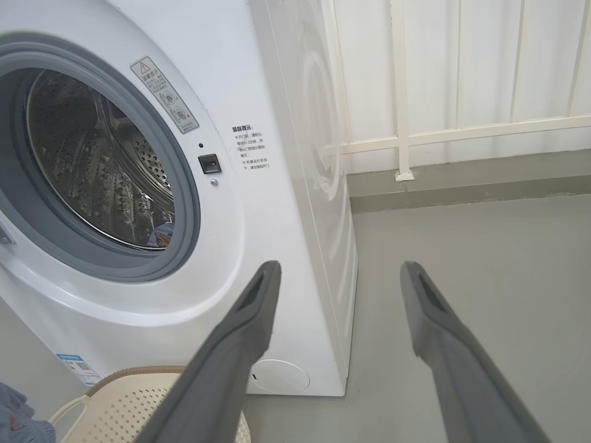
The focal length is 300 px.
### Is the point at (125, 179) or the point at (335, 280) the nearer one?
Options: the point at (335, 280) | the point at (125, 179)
the point at (335, 280)

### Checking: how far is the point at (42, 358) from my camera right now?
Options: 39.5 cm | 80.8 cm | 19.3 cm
80.8 cm

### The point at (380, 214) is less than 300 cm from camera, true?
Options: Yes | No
Yes

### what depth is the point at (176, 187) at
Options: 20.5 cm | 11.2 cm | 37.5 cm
37.5 cm

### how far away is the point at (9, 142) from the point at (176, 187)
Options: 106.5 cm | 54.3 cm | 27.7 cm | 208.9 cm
27.7 cm

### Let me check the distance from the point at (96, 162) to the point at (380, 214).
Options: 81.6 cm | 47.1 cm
81.6 cm

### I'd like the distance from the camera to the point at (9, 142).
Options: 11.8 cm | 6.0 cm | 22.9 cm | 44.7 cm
44.7 cm

